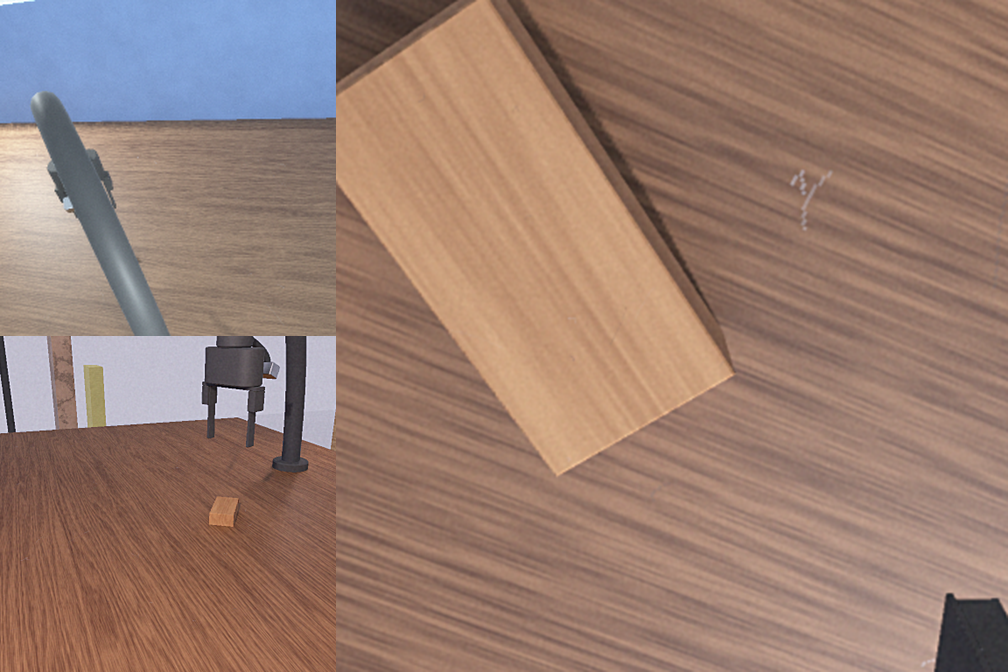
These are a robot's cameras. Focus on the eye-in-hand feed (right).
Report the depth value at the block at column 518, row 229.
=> It's 23.4 centimetres away.
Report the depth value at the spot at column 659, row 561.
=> It's 29.3 centimetres away.
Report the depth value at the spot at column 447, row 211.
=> It's 23.2 centimetres away.
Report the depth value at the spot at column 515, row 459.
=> It's 28.0 centimetres away.
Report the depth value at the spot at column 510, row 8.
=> It's 23.7 centimetres away.
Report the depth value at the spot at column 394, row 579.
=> It's 29.0 centimetres away.
